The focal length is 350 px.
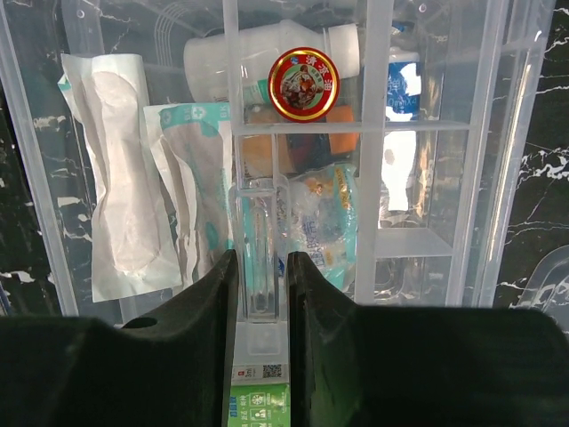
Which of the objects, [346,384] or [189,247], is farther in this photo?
[189,247]

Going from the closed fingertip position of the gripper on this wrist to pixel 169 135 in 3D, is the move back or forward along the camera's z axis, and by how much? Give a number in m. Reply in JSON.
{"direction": "back", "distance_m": 0.025}

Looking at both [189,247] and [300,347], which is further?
[189,247]

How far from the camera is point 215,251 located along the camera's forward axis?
5.48 inches

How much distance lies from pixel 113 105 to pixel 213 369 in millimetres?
99

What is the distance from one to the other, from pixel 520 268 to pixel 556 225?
1.52 inches

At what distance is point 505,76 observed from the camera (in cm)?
22.1

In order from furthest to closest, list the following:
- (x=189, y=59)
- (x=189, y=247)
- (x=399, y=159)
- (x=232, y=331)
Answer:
(x=399, y=159) → (x=189, y=59) → (x=189, y=247) → (x=232, y=331)

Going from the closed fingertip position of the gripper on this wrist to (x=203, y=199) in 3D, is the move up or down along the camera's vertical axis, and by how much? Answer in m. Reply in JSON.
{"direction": "up", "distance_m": 0.023}

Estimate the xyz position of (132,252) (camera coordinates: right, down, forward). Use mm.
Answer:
(-57, 13, 130)

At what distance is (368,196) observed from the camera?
0.416 feet

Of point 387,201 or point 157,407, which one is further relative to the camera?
point 387,201

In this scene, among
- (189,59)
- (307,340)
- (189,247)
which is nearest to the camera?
(307,340)

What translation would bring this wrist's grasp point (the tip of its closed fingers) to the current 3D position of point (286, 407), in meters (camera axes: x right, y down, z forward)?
(0.009, 0.069, 0.008)

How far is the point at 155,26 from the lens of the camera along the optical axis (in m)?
0.235

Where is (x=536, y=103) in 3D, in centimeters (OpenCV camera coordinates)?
(16.3, -7.3, 22.4)

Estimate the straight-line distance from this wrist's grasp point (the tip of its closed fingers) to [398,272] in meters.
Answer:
0.155

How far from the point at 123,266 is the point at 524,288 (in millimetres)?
281

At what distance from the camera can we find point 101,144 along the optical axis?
0.415 ft

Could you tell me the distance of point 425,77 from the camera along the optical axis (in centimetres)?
22.3

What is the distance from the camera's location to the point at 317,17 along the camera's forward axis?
0.221 meters

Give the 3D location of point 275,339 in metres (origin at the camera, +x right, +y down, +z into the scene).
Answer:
(-0.004, 0.052, 0.147)

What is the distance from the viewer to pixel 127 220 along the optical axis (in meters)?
0.129

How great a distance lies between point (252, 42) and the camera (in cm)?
19.3

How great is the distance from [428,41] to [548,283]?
0.199m

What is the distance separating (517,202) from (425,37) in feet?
0.429

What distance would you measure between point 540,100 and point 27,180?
389 millimetres
